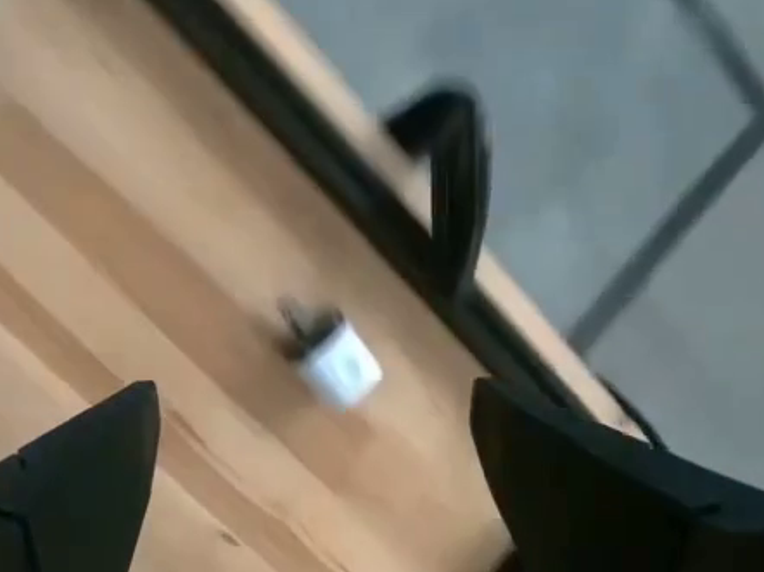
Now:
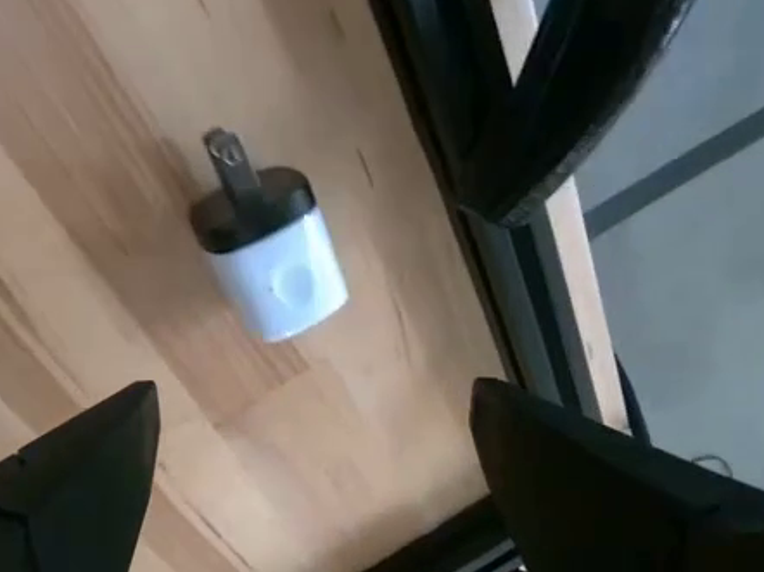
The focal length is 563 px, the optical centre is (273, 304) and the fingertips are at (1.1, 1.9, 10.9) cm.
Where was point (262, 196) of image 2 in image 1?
[316, 329]
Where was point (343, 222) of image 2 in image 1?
[366, 331]
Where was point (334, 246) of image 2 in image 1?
[365, 344]
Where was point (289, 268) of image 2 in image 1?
[343, 358]
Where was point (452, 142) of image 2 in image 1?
[410, 268]
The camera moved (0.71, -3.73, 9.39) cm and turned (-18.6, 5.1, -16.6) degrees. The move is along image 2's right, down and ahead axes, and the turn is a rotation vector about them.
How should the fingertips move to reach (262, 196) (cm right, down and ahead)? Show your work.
In image 1: (316, 329)
Lens distortion: small
Corrected for the turn = (316, 329) rotated by (18.6, -5.1, 16.6) degrees = (285, 149)
Parallax in y = 149 - 196 = -47 px
Pixels from centre = 149 - 304 = -155 px
Depth = (focal length · move down - pixels from centre · move ahead) / parallax = (563 · (-3.73) - (-155) · 9.39) / (-47) = (-2099.99 - (-1455.45)) / (-47) = -644.54 / (-47) = 13.7 cm
Right of the camera = (x - centre x) · depth / focal length = (262 - 273) · 13.7 / 563 = -0.3 cm
Down from the camera = (y - centre y) · depth / focal length = (196 - 304) · 13.7 / 563 = -2.6 cm
Offset = (right, down, depth) - fingertips = (-0.3, -2.6, 13.7) - (1.1, 1.9, 10.9) = (-1.4, -4.5, 2.8) cm
If I closed now, would that point be between the fingertips? no
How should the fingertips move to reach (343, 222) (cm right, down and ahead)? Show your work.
In image 1: (366, 331)
Lens distortion: small
Corrected for the turn = (366, 331) rotated by (18.6, -5.1, 16.6) degrees = (333, 167)
Parallax in y = 167 - 222 = -55 px
Pixels from centre = 167 - 304 = -137 px
Depth = (focal length · move down - pixels from centre · move ahead) / parallax = (563 · (-3.73) - (-137) · 9.39) / (-55) = (-2099.99 - (-1286.43)) / (-55) = -813.56 / (-55) = 14.8 cm
Right of the camera = (x - centre x) · depth / focal length = (343 - 273) · 14.8 / 563 = 1.8 cm
Down from the camera = (y - centre y) · depth / focal length = (222 - 304) · 14.8 / 563 = -2.2 cm
Offset = (right, down, depth) - fingertips = (1.8, -2.2, 14.8) - (1.1, 1.9, 10.9) = (0.7, -4.1, 3.9) cm
If I closed now, would that point be between the fingertips? no
